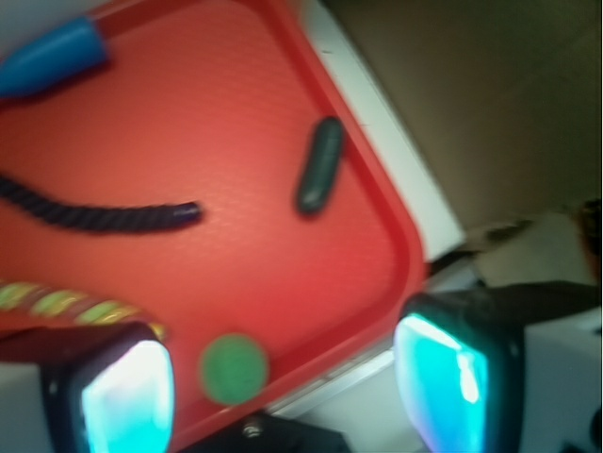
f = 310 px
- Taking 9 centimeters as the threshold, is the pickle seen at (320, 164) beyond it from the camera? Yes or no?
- yes
